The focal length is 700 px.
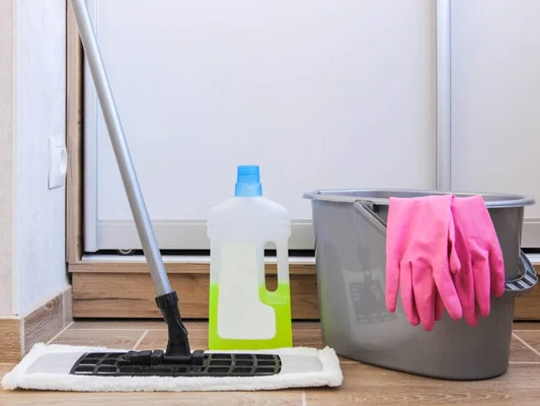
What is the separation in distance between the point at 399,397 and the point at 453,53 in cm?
71

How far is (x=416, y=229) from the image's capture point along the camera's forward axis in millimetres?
929

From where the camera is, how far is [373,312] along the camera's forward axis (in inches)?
41.5

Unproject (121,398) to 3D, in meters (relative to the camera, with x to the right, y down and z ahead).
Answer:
(-0.20, 0.26, 0.92)

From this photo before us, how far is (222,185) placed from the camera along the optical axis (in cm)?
137

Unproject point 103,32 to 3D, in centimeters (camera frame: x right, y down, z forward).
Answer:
(-32, -33, 135)

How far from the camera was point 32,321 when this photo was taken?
1.11 meters

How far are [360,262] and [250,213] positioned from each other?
0.81 ft

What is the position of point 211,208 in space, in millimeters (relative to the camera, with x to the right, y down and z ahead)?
(-111, 10, 1315)

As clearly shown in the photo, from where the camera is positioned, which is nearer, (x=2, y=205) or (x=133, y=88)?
(x=2, y=205)

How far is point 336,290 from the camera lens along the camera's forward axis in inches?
43.6

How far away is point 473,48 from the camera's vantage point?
135 centimetres

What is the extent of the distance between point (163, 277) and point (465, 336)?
1.46ft

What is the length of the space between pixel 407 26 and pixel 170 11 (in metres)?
0.46

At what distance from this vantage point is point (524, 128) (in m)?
1.36

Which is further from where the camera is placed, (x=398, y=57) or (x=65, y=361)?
(x=398, y=57)

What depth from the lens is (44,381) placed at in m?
0.94

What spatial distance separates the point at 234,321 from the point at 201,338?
0.11m

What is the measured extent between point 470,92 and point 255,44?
0.42 meters

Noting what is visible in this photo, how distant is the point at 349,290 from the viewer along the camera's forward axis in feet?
3.55

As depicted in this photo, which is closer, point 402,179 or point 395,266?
point 395,266
